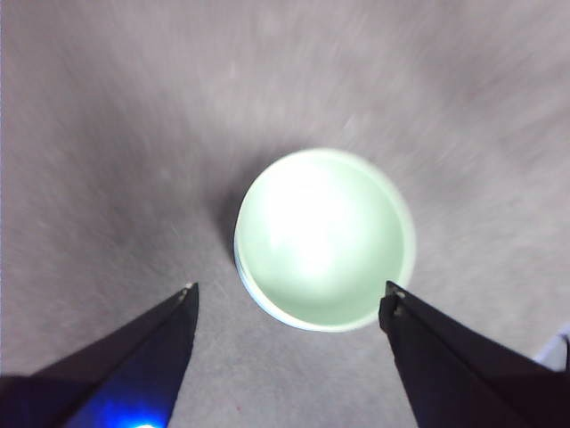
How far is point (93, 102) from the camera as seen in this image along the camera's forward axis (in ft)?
1.26

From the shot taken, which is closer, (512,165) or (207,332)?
(207,332)

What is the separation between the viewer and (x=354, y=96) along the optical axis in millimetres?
440

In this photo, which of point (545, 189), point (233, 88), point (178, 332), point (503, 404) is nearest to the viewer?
point (503, 404)

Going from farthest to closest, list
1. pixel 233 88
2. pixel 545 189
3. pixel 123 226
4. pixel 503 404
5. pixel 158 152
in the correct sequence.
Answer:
pixel 545 189 → pixel 233 88 → pixel 158 152 → pixel 123 226 → pixel 503 404

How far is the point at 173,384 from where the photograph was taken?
4.31 inches

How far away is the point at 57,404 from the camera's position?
2.53 inches

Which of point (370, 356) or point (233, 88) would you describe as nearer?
point (370, 356)

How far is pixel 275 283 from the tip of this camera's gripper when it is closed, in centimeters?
22.9

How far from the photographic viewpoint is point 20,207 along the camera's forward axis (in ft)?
1.14

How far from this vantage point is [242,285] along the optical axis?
0.37 metres

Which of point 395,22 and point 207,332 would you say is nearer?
point 207,332

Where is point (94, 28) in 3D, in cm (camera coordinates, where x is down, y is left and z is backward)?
(-18.5, 19.6, -40.4)

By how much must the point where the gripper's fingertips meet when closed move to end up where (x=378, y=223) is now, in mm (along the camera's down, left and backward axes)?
(-19, -76, -221)

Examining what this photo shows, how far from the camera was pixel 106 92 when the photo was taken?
1.279 feet

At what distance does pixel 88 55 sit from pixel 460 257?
16.51 inches

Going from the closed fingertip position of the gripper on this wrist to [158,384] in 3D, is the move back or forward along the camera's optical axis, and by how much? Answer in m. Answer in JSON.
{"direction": "back", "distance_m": 0.032}

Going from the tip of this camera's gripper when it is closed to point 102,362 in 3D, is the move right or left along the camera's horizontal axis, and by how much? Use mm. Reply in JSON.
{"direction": "left", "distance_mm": 39}

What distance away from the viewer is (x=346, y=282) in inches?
14.21

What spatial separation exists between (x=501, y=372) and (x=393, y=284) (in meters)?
0.06

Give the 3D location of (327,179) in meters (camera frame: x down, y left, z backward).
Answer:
(-0.031, -0.032, -0.358)

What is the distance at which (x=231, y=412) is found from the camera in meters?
0.34

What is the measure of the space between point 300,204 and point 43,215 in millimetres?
223

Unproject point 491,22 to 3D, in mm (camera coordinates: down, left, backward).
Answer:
(-237, -246, -501)

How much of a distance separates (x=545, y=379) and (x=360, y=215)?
0.30 m

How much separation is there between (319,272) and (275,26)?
0.27m

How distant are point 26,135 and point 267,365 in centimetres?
29.7
